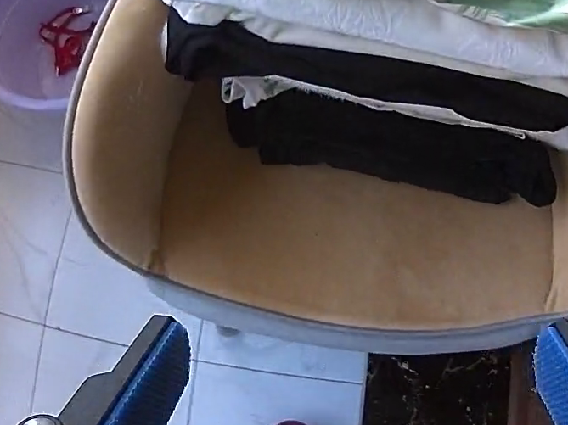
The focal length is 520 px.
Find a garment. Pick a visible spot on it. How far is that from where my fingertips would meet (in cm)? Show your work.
Where the fingertips would meet: pixel (358, 315), depth ≈ 13.1 cm
Garment: pixel (295, 130), depth ≈ 53.5 cm
Ahead = object depth - fingertip depth = 53.5 - 13.1 = 40.4 cm
Right of the fingertips ≈ -6.5 cm
Down from the fingertips ≈ -8.6 cm
Distance = √(ahead² + right² + down²) = √(40.4² + (-6.5)² + (-8.6)²) = 41.8 cm
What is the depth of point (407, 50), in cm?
39.9
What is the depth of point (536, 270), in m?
0.586
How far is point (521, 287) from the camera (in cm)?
57.6
